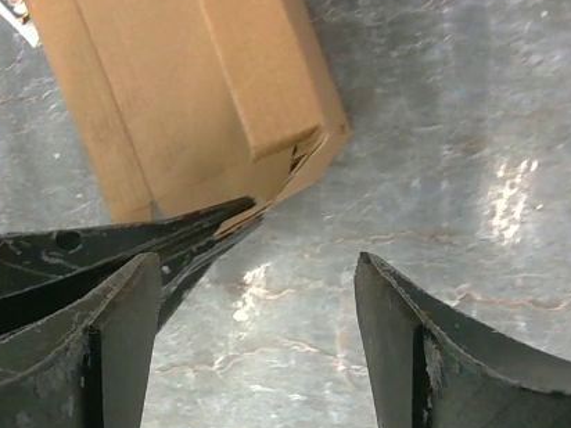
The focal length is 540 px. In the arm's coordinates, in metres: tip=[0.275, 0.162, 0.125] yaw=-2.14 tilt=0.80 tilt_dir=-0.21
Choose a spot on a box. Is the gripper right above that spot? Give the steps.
Box: pixel (180, 43)
Going straight down, the gripper lands at: (338, 204)
Error right in the picture ~ -0.079 m
Error up in the picture ~ 0.077 m
Picture right, in the arm's axes = (cos(yaw), sin(yaw)) = (cos(-2.14), sin(-2.14)) = (-0.539, -0.842)
Picture up, in the arm's axes = (-sin(yaw), cos(yaw)) = (0.842, -0.539)
Move = error right * picture right + error up * picture up = -0.079 * (-0.539, -0.842) + 0.077 * (0.842, -0.539) = (0.107, 0.025) m
Target = tip + move = (0.275, 0.162) + (0.107, 0.025) = (0.382, 0.187) m
Length of the move = sqrt(0.107**2 + 0.025**2) = 0.110 m
Lined up (within 0.02 m)? 0.110 >= 0.02, so no
